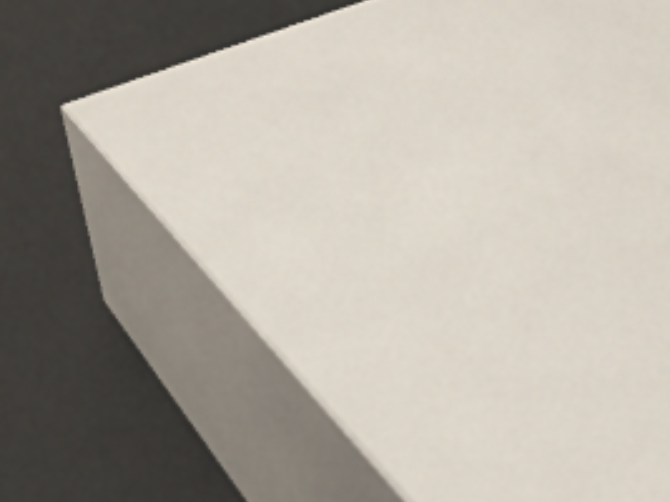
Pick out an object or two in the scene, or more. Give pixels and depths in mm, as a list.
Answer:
- box (606, 322): 171 mm

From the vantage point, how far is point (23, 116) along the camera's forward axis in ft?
1.158

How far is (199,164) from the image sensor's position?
0.211 m

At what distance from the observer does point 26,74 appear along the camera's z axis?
0.378 m

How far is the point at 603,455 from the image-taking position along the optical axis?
0.150m

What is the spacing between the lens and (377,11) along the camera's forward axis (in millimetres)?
264

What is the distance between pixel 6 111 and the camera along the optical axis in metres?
0.356
